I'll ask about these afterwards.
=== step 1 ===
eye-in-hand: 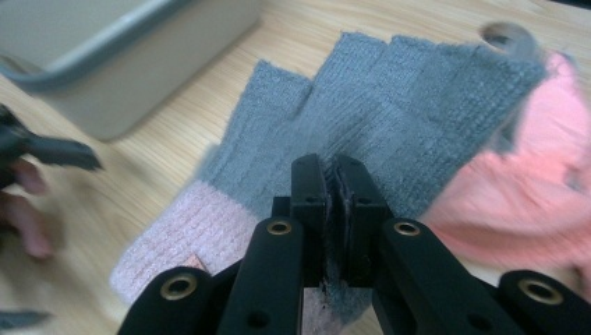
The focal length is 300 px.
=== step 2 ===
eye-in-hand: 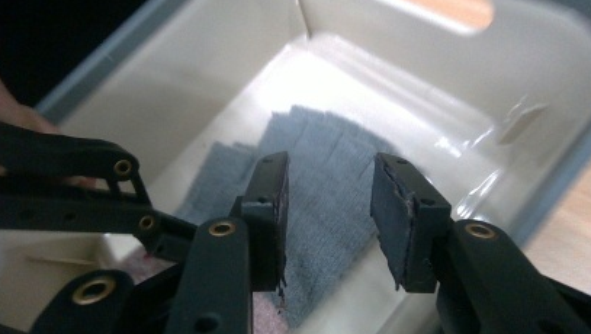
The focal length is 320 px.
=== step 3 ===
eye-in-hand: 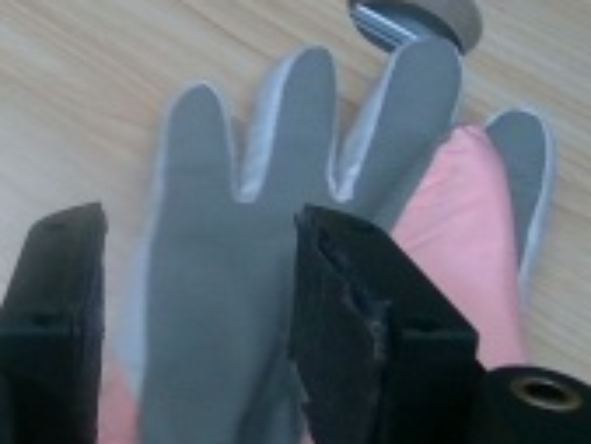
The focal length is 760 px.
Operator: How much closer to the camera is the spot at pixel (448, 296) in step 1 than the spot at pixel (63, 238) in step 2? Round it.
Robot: 6 inches
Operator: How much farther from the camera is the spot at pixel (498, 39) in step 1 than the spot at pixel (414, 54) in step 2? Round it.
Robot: 5 inches
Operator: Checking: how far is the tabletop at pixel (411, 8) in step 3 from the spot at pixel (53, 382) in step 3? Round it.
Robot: About 10 inches
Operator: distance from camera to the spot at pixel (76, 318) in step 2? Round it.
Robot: About 2 inches
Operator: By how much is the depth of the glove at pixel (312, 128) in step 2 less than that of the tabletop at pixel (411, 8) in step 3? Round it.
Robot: 4 inches
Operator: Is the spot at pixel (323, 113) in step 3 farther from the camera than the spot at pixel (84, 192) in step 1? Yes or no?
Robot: No
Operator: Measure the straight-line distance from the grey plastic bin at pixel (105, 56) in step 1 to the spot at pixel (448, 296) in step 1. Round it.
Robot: About 11 inches
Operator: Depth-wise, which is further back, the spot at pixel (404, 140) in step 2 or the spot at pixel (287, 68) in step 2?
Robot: The spot at pixel (287, 68) in step 2
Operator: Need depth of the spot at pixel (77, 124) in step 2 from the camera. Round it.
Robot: About 7 inches
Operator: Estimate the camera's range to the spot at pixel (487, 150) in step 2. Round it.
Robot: About 7 inches
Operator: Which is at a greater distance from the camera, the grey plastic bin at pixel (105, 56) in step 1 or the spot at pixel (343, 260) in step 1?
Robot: The grey plastic bin at pixel (105, 56) in step 1
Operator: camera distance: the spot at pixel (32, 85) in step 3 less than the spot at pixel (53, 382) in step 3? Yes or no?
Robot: No
